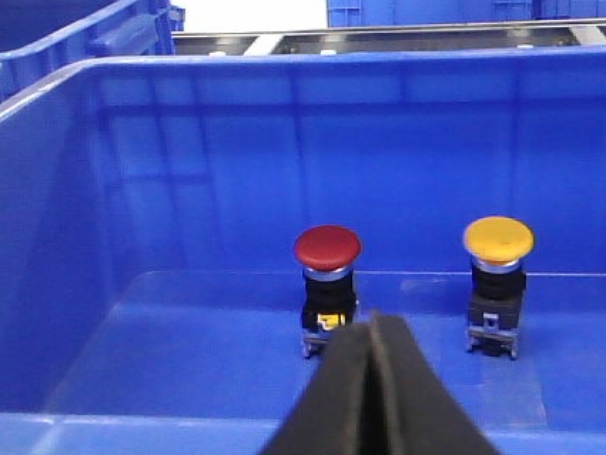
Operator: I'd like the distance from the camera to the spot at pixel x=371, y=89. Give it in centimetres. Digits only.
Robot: 43.3
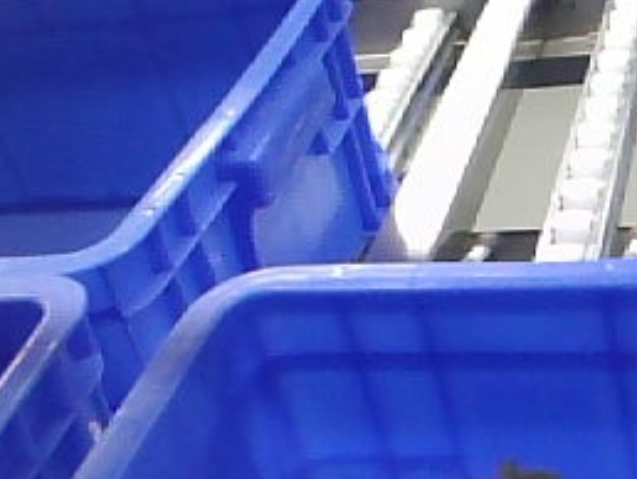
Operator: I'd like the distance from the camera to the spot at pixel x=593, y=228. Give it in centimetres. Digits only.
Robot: 70.7
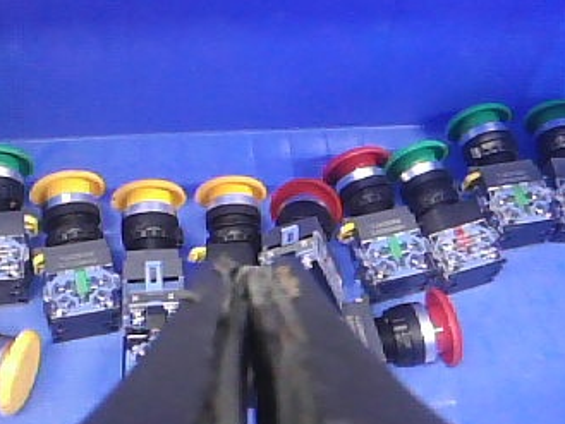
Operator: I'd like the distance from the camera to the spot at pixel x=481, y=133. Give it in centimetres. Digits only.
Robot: 47.5
